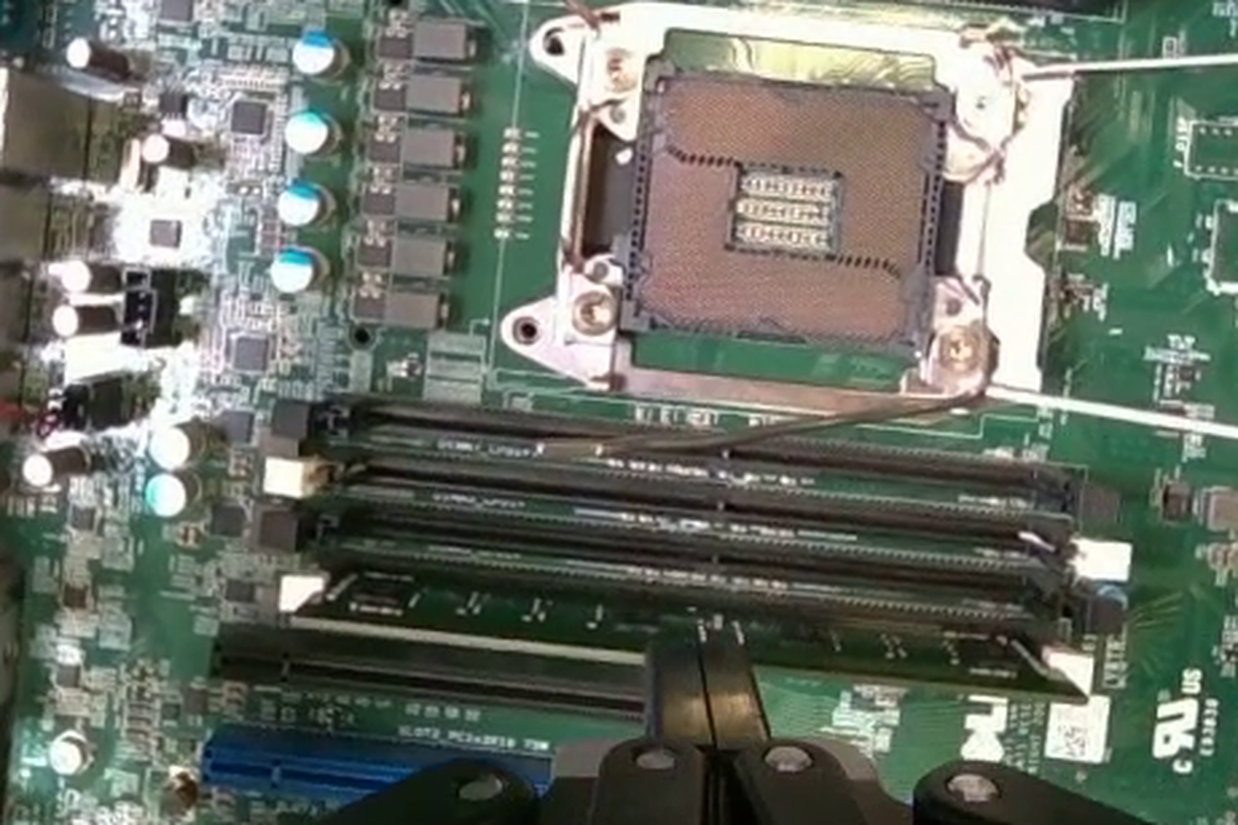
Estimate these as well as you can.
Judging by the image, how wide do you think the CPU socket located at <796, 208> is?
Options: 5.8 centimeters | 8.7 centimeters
5.8 centimeters
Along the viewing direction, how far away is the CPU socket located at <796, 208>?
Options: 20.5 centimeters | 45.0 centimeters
20.5 centimeters
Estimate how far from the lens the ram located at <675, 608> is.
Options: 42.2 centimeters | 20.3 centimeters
20.3 centimeters
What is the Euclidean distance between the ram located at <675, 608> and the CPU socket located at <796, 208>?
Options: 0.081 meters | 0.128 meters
0.081 meters
